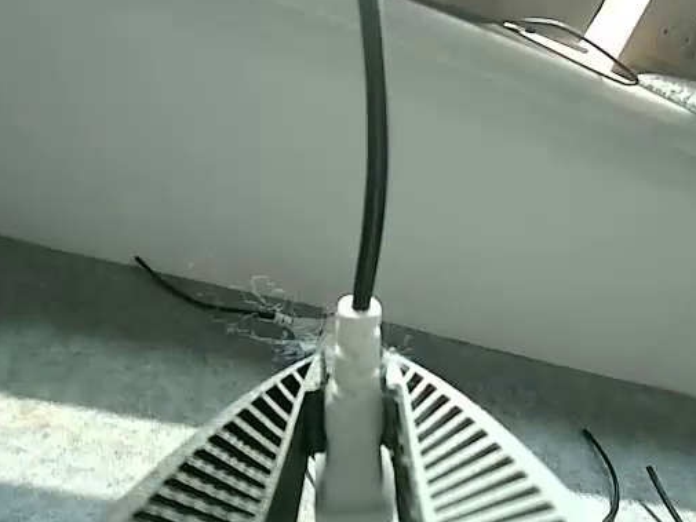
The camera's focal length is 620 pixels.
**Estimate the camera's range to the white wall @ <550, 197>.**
about 50.6 centimeters

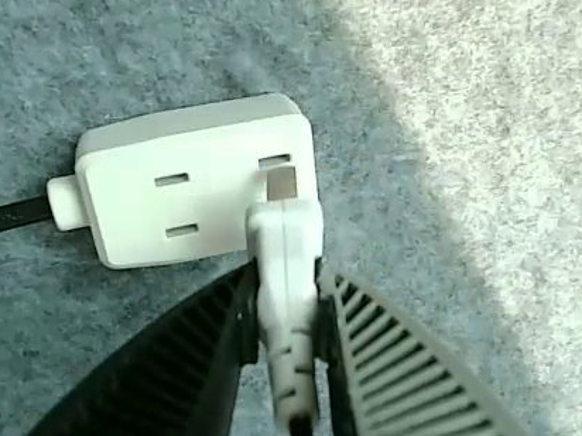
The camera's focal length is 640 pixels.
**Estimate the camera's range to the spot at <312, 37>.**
about 14.7 centimeters

